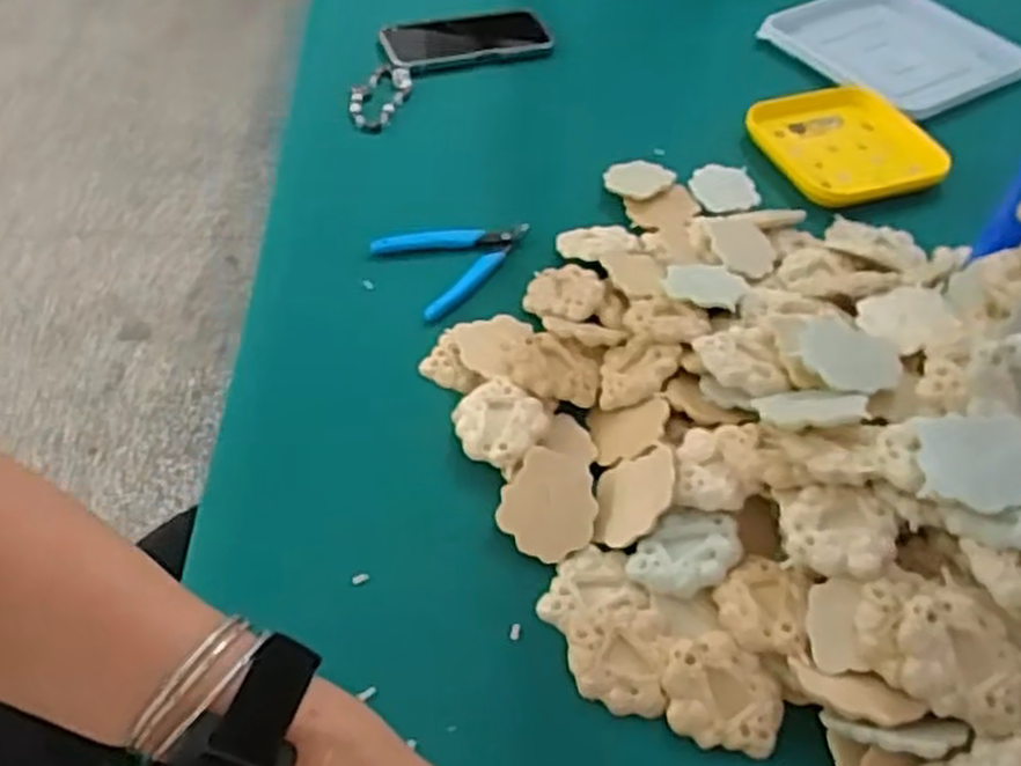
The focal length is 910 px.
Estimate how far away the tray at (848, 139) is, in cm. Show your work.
Edges: (745, 115), (950, 168)
Physical size parallel to the image plane ~ 19.5 cm
Apparent size = sqrt((950 - 745)**2 + (168 - 115)**2) = 212 px
Distance = focal length * physical size / apparent size = 910 * 19.5 / 212 = 83.7 cm
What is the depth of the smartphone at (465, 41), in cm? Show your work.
Edges: (382, 53), (548, 30)
Physical size parallel to the image plane ~ 17.3 cm
Apparent size = sqrt((548 - 382)**2 + (53 - 30)**2) = 168 px
Distance = focal length * physical size / apparent size = 910 * 17.3 / 168 = 93.7 cm
